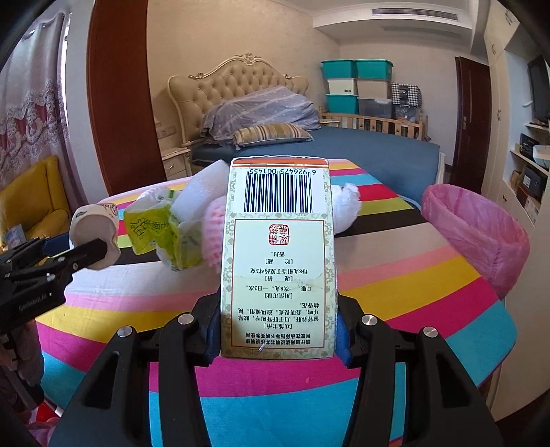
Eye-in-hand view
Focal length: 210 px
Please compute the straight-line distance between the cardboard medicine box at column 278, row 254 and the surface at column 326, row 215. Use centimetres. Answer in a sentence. The cardboard medicine box at column 278, row 254 and the surface at column 326, row 215 are 2.8 centimetres apart.
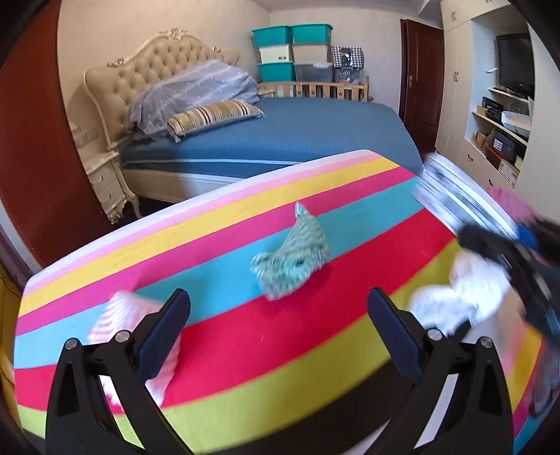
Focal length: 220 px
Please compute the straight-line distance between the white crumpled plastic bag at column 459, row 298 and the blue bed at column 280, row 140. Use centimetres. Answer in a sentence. The white crumpled plastic bag at column 459, row 298 and the blue bed at column 280, row 140 are 86.8 centimetres apart.
